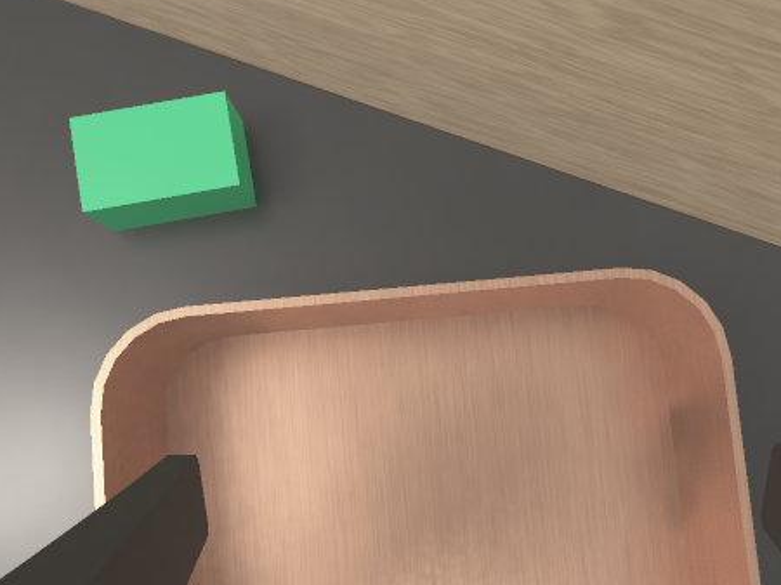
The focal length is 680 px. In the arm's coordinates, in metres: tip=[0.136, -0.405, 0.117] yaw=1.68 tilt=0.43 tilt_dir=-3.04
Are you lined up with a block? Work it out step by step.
Block: pixel (162, 162)
Going straight down, the gripper lands at: (450, 450)
Error right in the picture ≈ -0.110 m
Error up in the picture ≈ 0.114 m
Picture right, in the arm's axes = (cos(yaw), sin(yaw)) = (cos(1.68), sin(1.68)) = (-0.109, 0.994)
Picture up, in the arm's axes = (-sin(yaw), cos(yaw)) = (-0.994, -0.109)
Move = error right × picture right + error up × picture up = -0.110 × (-0.109, 0.994) + 0.114 × (-0.994, -0.109) = (-0.101, -0.122) m
New position = tip + move = (0.136, -0.405) + (-0.101, -0.122) = (0.035, -0.527) m
Distance to move = √((-0.101)² + (-0.122)²) = 0.158 m
Lined up (within 0.02 m)? 0.158 ≥ 0.02, so no
